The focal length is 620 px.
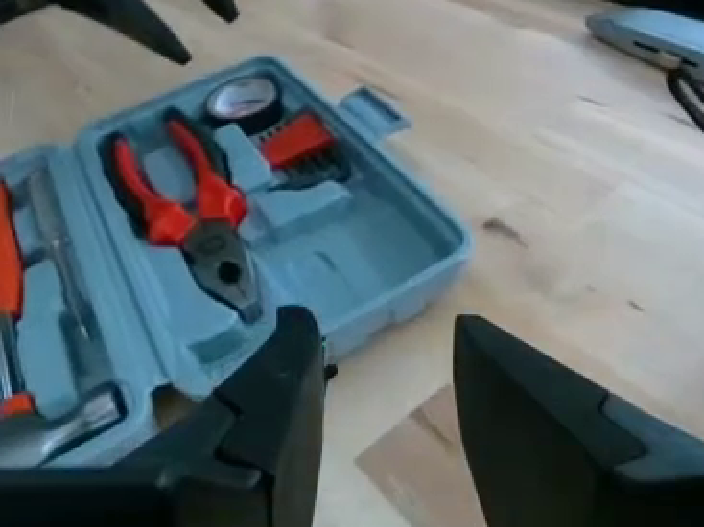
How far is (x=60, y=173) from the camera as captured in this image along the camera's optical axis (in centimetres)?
30.6

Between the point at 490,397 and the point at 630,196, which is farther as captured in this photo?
the point at 630,196

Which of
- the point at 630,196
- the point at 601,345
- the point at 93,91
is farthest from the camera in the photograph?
the point at 93,91

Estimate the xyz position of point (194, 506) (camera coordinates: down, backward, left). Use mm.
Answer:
(14, -36, 9)

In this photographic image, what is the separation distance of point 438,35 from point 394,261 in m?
0.208

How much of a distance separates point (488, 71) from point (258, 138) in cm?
14.3

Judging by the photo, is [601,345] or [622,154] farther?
[622,154]

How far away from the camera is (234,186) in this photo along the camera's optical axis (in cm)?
28.5

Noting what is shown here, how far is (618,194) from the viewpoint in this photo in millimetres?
276

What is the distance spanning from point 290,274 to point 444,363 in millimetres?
72

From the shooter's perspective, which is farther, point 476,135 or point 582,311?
point 476,135

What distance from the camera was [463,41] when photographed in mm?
388

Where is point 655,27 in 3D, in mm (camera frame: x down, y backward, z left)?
(-129, -336, -165)

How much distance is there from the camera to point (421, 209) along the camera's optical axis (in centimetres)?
25.9

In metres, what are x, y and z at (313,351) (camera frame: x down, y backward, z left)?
(0.012, -0.088, 0.005)

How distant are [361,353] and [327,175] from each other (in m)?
0.093

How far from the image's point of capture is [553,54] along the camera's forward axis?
364mm

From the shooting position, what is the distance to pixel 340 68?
0.387 m

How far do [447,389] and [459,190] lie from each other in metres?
0.108

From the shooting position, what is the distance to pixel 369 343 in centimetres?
24.0

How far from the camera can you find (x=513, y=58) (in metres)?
0.367

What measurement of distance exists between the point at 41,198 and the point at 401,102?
0.198 meters

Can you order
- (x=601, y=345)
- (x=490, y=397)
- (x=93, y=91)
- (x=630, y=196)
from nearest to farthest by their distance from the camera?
(x=490, y=397), (x=601, y=345), (x=630, y=196), (x=93, y=91)
